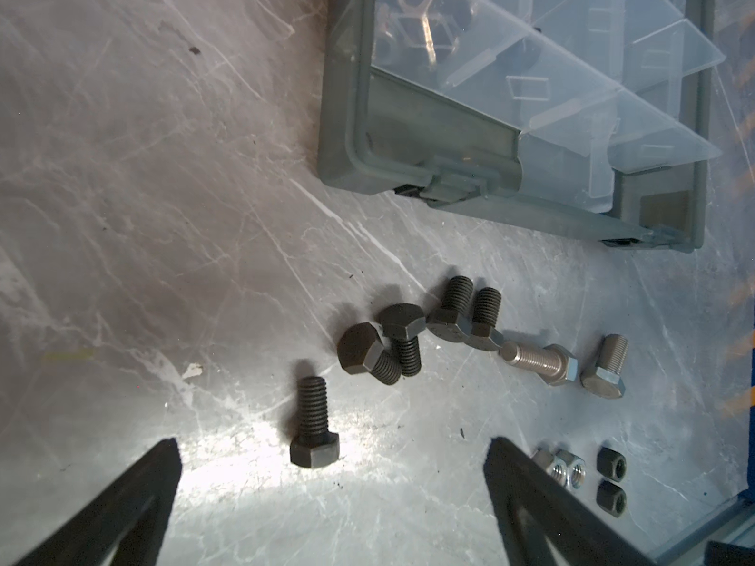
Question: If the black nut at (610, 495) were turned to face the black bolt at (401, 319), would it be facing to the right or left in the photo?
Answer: Left

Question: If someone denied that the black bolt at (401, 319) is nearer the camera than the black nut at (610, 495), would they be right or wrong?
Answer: Wrong

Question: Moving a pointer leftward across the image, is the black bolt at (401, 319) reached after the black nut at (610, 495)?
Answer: Yes

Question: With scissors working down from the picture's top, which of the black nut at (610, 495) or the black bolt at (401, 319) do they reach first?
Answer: The black bolt

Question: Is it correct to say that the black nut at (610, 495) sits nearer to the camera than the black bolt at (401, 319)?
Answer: No

